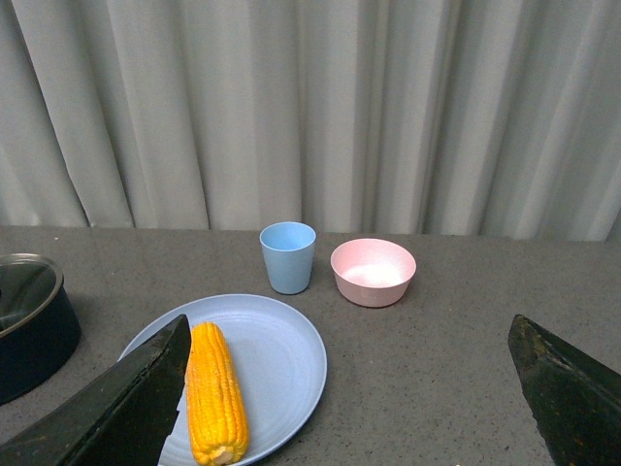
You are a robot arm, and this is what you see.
<question>the corn less than 6 inches from the end effector fingertips
Write 1 for yes and 0 for no.</question>
<answer>0</answer>
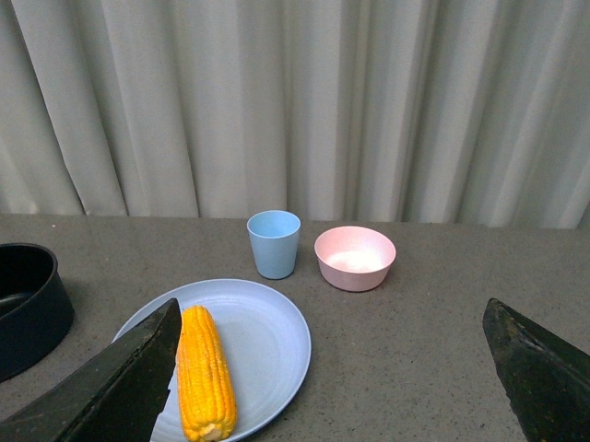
<question>the corn less than 30 inches from the end effector fingertips
Write 1 for yes and 0 for no.</question>
<answer>1</answer>
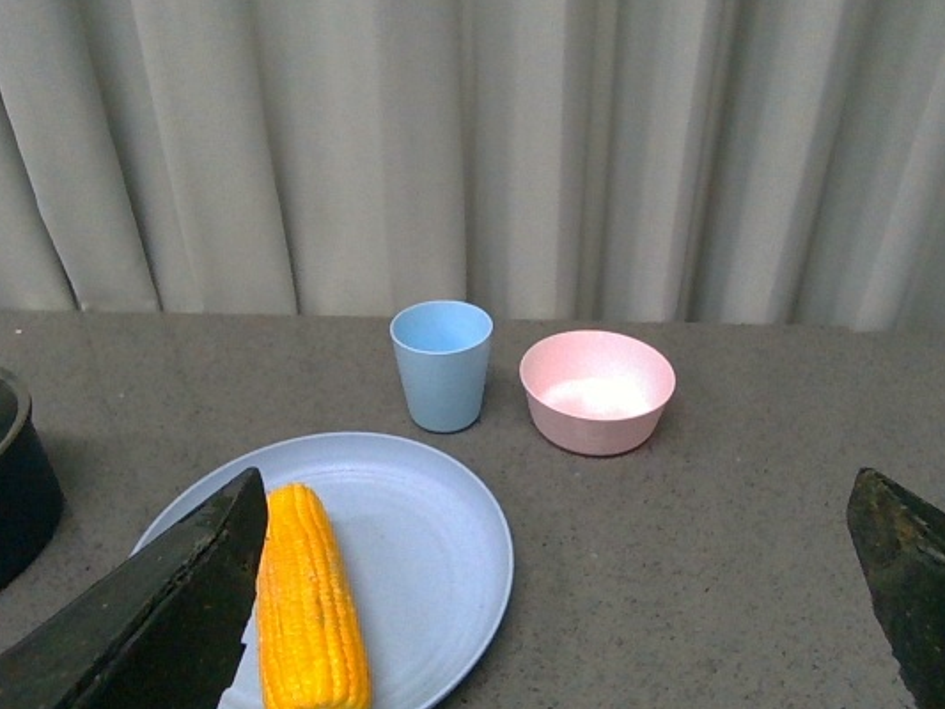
<question>the corn less than 5 inches from the end effector fingertips
Write 1 for yes and 0 for no.</question>
<answer>0</answer>
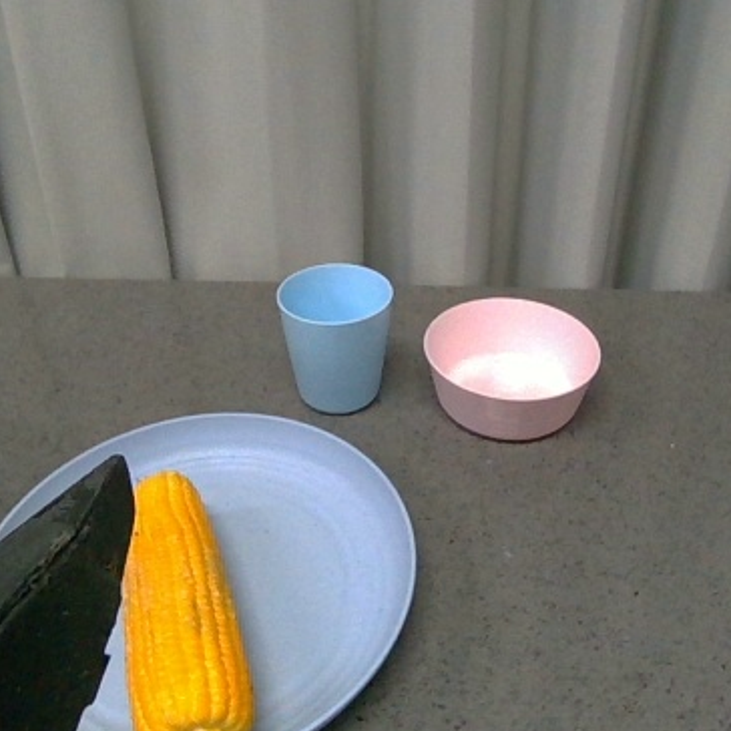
<question>the corn less than 30 inches from the end effector fingertips
Write 1 for yes and 0 for no.</question>
<answer>1</answer>
